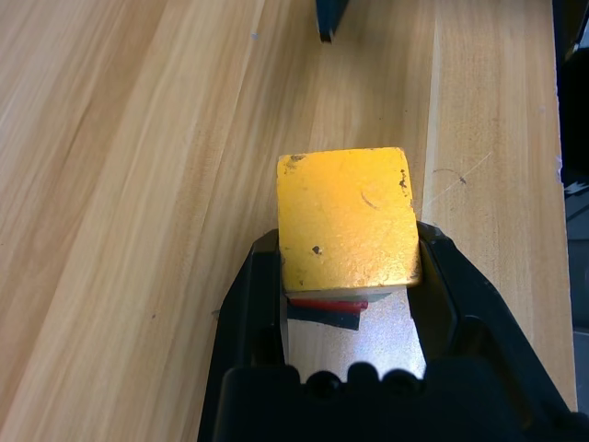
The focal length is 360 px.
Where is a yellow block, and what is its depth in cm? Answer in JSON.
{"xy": [346, 216], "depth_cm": 11.5}
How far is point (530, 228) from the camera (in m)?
0.238
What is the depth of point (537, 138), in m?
0.257
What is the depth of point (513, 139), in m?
0.256
